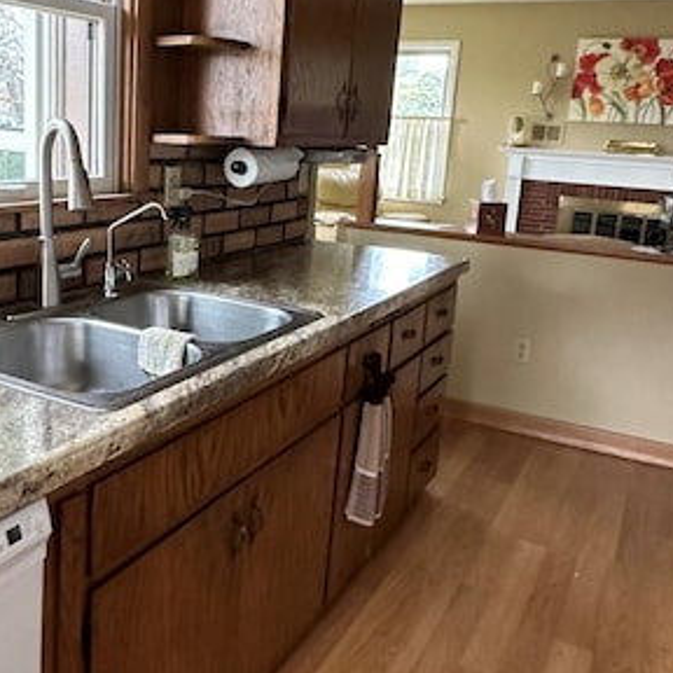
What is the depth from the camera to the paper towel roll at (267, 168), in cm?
227.5
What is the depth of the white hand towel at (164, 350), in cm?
160.5
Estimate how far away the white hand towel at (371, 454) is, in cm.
205.5
